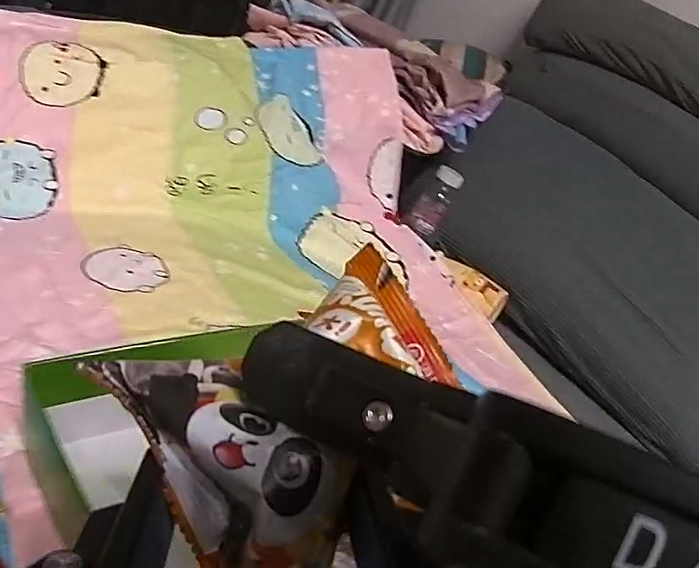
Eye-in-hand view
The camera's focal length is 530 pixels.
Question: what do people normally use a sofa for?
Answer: it's normally for sitting or lounging on.

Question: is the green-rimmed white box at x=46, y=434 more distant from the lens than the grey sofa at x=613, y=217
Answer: no

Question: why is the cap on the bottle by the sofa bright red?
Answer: it isn't red, the bottle's cap is white.

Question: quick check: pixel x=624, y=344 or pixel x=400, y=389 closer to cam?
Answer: pixel x=400, y=389

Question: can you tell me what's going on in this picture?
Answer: a black gripper is at a snack packet with a cartoon panda on it, over an open box on a colorful cartoon-print cloth, with a dark grey sofa alongside.

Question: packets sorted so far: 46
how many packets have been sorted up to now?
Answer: 46 packets have been sorted so far.

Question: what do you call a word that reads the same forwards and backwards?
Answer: it's called a palindrome.

